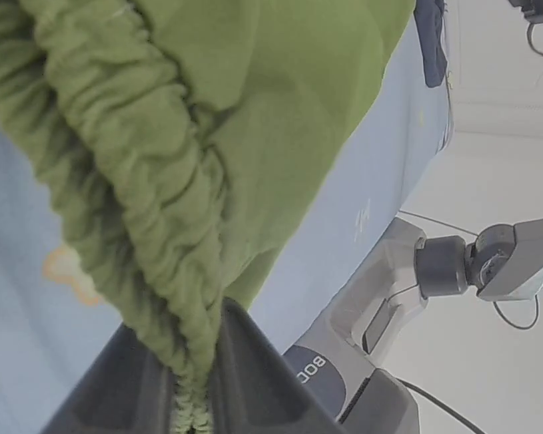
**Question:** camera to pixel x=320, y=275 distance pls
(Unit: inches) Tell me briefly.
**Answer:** Around 12.1 inches.

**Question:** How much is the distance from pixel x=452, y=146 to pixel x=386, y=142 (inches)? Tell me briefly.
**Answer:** About 23.7 inches, straight-line.

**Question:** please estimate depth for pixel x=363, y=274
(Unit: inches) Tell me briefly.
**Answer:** It's about 16.4 inches away.

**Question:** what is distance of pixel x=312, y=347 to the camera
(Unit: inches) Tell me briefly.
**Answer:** Estimated at 11.9 inches.

